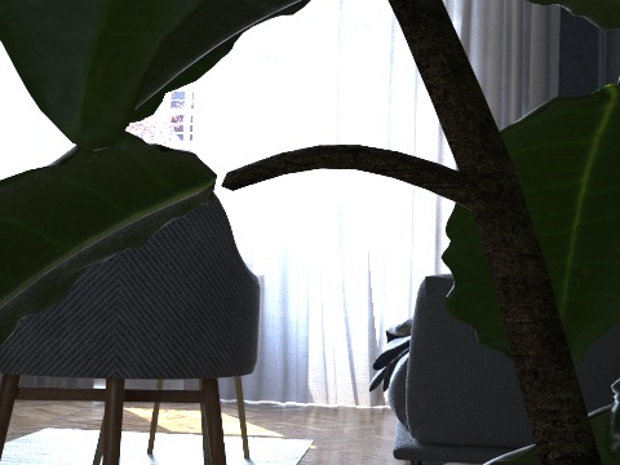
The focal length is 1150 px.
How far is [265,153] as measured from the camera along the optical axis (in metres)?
5.74

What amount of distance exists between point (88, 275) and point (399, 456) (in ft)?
2.48

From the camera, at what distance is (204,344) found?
2.40 meters

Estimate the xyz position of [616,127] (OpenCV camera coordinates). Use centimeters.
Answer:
(9, -3, 35)

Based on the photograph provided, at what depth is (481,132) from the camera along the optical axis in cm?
32

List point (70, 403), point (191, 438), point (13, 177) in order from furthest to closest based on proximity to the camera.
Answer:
point (70, 403) > point (191, 438) > point (13, 177)

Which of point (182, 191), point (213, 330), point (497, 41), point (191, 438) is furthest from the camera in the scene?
point (497, 41)

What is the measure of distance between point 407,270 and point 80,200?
5.43 m

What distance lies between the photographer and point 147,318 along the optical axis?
233 cm

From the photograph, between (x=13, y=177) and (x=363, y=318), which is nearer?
(x=13, y=177)

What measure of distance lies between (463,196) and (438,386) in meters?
2.17

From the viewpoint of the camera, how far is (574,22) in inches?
230

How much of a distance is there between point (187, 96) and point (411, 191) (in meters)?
1.40

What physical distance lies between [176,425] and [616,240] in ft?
14.2

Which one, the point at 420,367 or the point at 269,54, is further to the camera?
the point at 269,54

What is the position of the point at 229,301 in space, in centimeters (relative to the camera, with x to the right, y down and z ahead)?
(-17, 15, 245)

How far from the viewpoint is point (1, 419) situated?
2.48 m

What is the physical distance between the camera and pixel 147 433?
429cm

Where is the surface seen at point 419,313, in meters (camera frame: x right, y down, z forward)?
(0.24, 0.18, 2.49)

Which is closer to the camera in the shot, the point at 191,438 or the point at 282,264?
the point at 191,438

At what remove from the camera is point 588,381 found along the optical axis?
238 cm

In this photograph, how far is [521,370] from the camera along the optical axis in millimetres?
312

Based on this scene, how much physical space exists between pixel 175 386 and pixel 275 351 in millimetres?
618
